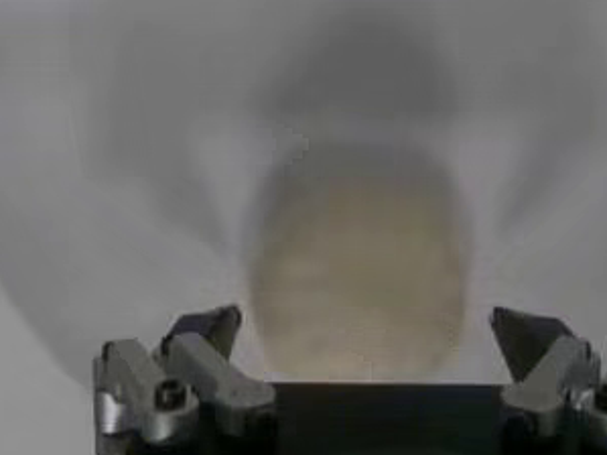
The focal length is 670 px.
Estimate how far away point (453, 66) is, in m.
0.263
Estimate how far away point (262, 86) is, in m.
0.256
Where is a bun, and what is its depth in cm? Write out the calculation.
Position in the image: (356, 265)
Edge pixels: (252, 257), (465, 257)
Apparent span = 465 - 252 = 213 px
True span: about 8.4 cm
Distance = focal length * true span / apparent span = 670 * 8.4 / 213 = 26.4 cm
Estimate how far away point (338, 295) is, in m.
0.260
